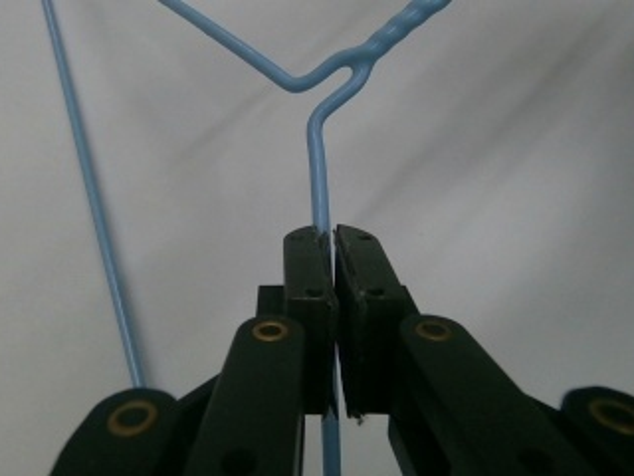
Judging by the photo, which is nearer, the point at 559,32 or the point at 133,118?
the point at 133,118

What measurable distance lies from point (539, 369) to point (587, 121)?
12.2 centimetres

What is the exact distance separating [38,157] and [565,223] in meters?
0.227

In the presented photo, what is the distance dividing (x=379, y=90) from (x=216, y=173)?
0.288 ft

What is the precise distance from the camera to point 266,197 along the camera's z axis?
0.592 feet

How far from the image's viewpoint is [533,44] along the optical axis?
0.228 meters

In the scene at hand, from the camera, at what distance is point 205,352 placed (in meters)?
0.155

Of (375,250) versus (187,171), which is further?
(187,171)

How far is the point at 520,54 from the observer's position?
0.225 metres

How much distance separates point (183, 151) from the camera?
18.4cm

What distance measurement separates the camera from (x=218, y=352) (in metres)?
0.155

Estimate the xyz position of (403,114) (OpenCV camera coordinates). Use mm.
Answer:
(40, -58, 204)

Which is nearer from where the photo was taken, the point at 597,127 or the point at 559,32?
the point at 597,127

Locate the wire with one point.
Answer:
(314, 127)

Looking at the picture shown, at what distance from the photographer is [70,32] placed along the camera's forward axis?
20.1cm

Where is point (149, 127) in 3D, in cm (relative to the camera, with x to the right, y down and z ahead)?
(-7.5, -4.9, 18.7)

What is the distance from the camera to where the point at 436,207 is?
18.7 cm
